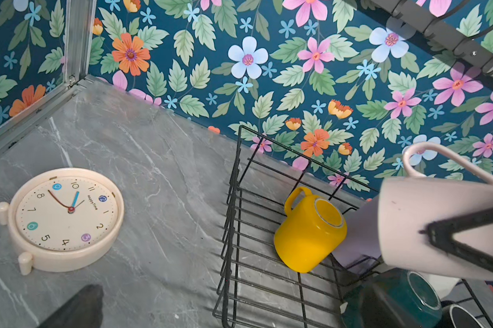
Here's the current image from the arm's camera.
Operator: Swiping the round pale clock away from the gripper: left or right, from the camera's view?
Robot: Left.
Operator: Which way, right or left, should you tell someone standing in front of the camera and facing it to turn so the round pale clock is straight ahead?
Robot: Right.
